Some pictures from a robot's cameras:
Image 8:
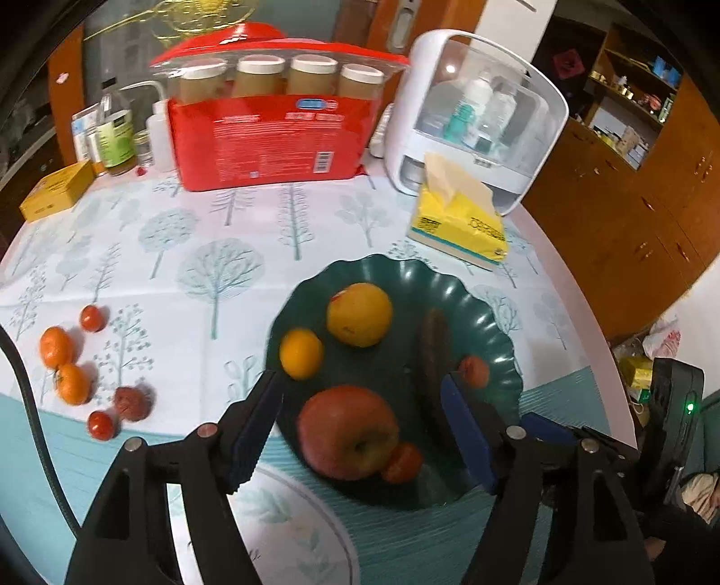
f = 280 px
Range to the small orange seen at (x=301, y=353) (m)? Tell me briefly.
Roughly 0.200 meters from the viewpoint.

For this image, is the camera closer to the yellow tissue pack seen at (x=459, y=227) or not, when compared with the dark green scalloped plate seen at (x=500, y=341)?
no

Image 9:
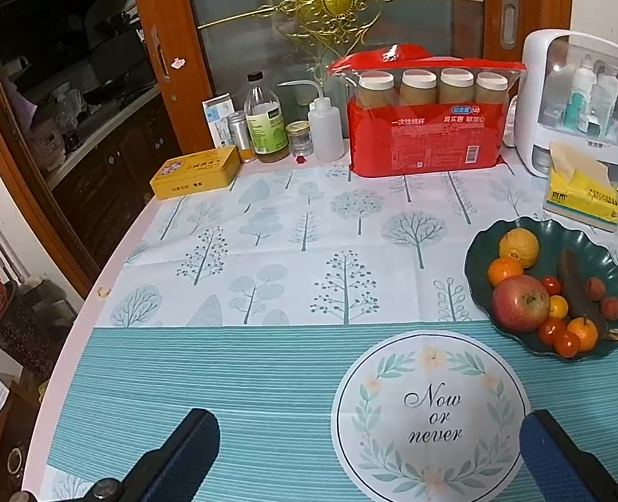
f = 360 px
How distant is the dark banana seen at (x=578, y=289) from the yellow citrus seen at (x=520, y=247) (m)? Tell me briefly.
Roughly 0.094 meters.

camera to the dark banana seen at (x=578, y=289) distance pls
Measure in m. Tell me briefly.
Somewhere near 0.343 meters.

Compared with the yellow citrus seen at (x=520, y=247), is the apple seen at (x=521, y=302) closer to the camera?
yes

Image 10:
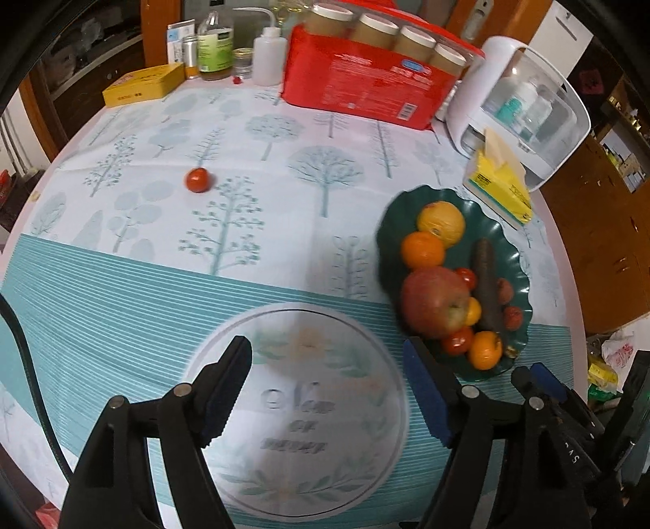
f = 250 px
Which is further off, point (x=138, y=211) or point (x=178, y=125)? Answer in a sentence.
Point (x=178, y=125) is the farther one.

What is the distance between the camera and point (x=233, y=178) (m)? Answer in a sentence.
That's 0.268 meters.

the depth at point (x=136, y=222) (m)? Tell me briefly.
0.220 meters or so.

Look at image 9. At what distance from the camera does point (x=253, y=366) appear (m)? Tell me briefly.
0.398 meters, roughly.

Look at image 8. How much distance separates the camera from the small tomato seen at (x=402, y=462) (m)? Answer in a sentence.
I'd estimate 0.171 meters.

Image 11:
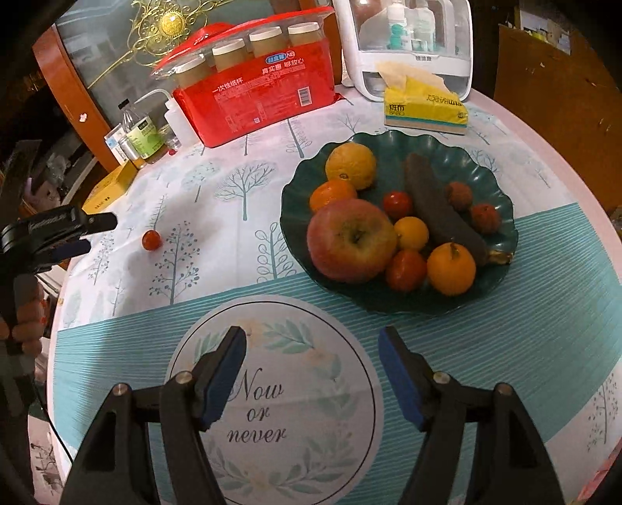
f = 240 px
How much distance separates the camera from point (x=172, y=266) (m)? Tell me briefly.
Depth: 0.263 meters.

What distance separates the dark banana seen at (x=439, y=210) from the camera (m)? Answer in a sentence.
The depth is 0.182 meters.

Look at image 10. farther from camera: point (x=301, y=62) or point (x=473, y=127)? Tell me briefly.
Point (x=473, y=127).

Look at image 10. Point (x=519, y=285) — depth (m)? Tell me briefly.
Close to 0.270 meters.

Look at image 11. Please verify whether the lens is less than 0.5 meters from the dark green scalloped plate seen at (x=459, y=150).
yes

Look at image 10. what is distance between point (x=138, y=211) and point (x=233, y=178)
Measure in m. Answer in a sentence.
The distance is about 0.124 meters.

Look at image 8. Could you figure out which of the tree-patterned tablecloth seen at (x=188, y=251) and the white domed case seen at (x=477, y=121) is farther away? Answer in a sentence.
The white domed case lies farther out.

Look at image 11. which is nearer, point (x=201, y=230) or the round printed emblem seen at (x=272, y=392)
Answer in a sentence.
The round printed emblem seen at (x=272, y=392) is nearer the lens.

